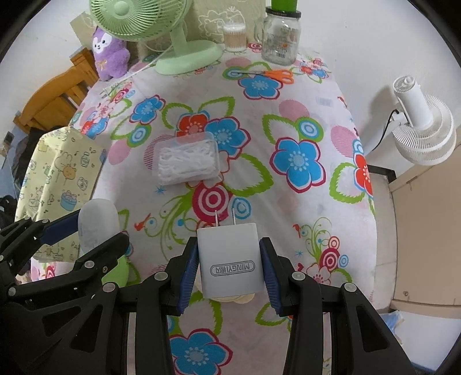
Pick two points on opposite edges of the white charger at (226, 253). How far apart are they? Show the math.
True span ≈ 3.7 cm
Opposite edges: (199, 257), (259, 250)
Span in pixels = √((259 − 199)² + (257 − 250)²) = 60 px
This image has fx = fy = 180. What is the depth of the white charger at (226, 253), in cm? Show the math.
Depth = focal length × true span ÷ span in pixels = 180 × 3.7 ÷ 60 = 11.1 cm
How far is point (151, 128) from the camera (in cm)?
27.0
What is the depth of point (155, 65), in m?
0.354
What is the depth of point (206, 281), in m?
0.099
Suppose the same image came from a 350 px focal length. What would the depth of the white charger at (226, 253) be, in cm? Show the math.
Depth = focal length × true span ÷ span in pixels = 350 × 3.7 ÷ 60 = 21.6 cm
